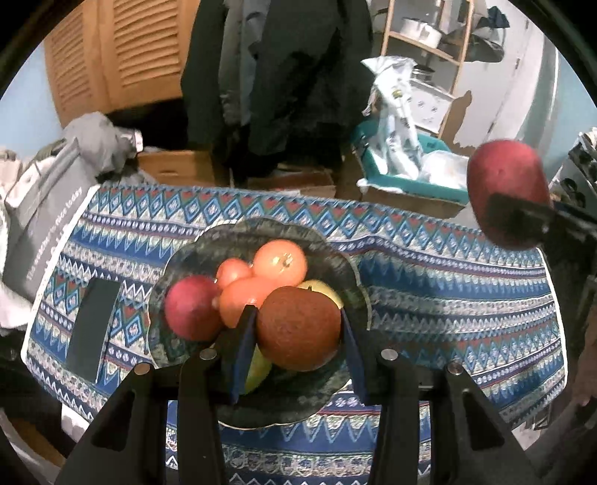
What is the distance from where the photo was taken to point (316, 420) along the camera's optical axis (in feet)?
0.65

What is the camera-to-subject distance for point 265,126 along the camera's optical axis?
46.4cm

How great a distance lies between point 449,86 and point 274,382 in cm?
97.4

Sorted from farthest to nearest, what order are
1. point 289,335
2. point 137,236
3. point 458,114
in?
point 458,114 → point 137,236 → point 289,335

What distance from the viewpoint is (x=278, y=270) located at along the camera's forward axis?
249 millimetres

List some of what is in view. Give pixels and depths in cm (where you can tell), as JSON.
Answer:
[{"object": "brownish-orange round fruit", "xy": [299, 328], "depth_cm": 9.7}, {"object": "red fruit", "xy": [190, 310], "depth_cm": 20.5}, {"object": "bowl", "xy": [336, 257], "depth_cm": 26.6}, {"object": "yellow-green fruit", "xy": [325, 291]}, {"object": "table cloth", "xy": [448, 284], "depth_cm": 31.3}]

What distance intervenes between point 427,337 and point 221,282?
10.80 inches

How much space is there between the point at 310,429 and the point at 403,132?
62.0cm

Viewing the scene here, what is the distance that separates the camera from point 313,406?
6.83 inches

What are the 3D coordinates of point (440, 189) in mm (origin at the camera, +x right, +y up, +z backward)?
(370, 159, -490)

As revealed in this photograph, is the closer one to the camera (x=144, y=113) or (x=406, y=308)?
(x=406, y=308)

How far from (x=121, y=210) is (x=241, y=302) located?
12.45 inches

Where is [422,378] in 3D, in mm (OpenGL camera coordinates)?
(44, -45, -63)

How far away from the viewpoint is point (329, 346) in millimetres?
99

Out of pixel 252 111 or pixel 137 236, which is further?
pixel 252 111

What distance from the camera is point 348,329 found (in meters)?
0.10

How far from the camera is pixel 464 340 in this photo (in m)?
0.26

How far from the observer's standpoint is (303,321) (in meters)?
0.10
